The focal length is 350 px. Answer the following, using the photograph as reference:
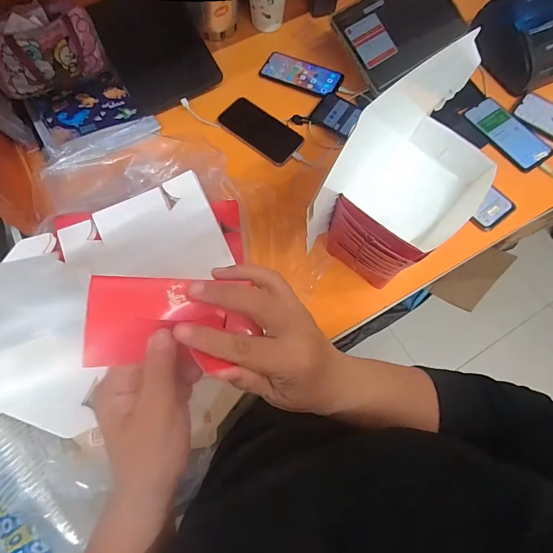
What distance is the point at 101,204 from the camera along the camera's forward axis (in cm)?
54.1

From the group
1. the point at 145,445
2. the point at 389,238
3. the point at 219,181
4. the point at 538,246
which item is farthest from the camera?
the point at 538,246

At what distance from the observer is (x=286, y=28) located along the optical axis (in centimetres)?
75.8

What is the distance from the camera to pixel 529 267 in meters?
1.45

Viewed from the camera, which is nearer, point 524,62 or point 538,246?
point 524,62

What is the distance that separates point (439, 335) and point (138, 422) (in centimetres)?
163.8

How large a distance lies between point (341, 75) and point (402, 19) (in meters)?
0.14

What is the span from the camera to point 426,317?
1641mm

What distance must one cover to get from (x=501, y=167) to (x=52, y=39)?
0.83m

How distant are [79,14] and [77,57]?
2.67 inches

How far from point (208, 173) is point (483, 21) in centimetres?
63.1

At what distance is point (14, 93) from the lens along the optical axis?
0.60 m

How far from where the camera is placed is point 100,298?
22.5cm

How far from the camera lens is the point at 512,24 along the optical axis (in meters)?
0.67

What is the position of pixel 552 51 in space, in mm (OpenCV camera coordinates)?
(516, -424, 668)

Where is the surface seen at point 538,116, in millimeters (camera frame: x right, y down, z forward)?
(502, -310, 689)

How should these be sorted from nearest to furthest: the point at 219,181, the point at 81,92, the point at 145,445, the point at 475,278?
the point at 145,445 → the point at 219,181 → the point at 81,92 → the point at 475,278

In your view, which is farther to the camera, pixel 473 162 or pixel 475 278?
pixel 475 278

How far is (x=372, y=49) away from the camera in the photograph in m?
0.63

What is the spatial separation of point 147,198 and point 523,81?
0.73m

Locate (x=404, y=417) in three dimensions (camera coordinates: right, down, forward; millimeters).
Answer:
(106, 117, 304)

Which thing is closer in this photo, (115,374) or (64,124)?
(115,374)

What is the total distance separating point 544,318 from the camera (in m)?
1.44
